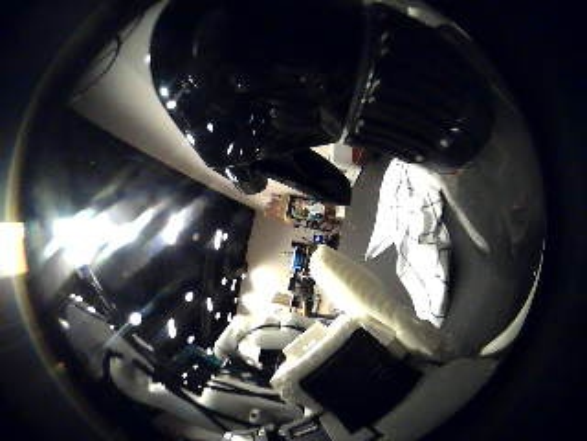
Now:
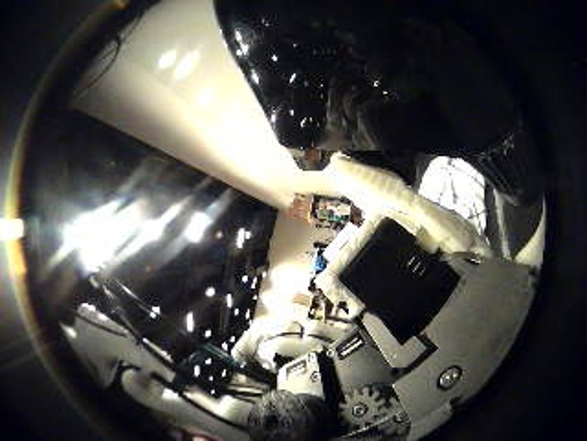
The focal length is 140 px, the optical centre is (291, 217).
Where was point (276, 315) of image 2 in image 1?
[257, 316]
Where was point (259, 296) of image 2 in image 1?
[239, 299]
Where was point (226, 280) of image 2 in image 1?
[205, 281]
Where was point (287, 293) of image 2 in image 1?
[267, 293]
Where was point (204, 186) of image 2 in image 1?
[182, 188]
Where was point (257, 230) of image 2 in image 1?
[235, 231]
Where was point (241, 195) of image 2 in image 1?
[218, 196]
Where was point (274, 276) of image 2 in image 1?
[253, 278]
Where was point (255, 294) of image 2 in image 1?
[236, 297]
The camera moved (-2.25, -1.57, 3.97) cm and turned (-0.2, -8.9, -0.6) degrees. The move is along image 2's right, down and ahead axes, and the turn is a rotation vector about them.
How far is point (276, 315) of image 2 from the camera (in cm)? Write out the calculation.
In image 1: (257, 316)
Lens distortion: too large to triangulate
Depth: about 548.9 cm
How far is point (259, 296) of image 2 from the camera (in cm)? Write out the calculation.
In image 1: (239, 299)
Lens distortion: too large to triangulate
Depth: about 599.0 cm
